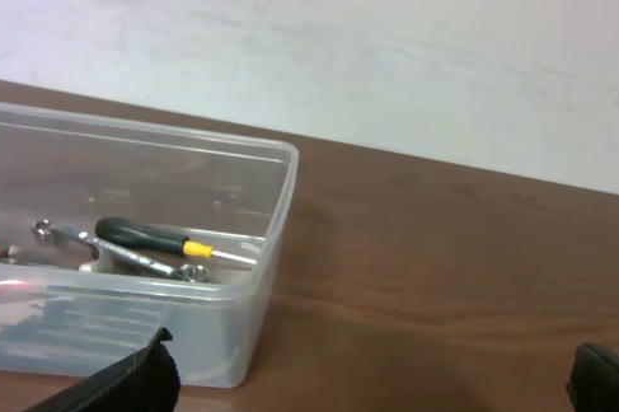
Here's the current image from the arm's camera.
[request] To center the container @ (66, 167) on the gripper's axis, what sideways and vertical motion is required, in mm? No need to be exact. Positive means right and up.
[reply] -278, -33
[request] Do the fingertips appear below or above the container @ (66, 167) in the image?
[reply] below
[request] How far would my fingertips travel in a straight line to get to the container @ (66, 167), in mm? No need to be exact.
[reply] 400
